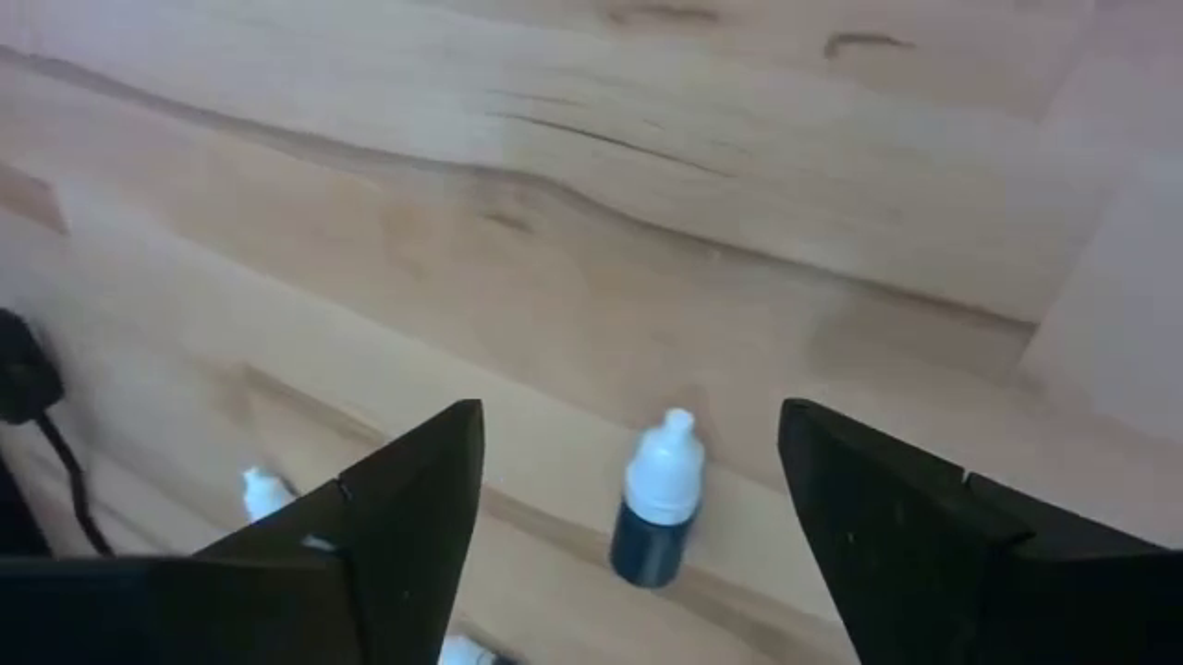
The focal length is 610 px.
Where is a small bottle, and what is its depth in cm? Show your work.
Position in the image: (662, 477)
Edges: (625, 491), (698, 505)
Apparent size = sqrt((698 - 625)^2 + (505 - 491)^2) = 74 px
Real size: about 1.7 cm
Distance = focal length * real size / apparent size = 610 * 1.7 / 74 = 14.0 cm
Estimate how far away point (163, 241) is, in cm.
21.4
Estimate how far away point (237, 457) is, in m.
0.261
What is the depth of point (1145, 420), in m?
0.101
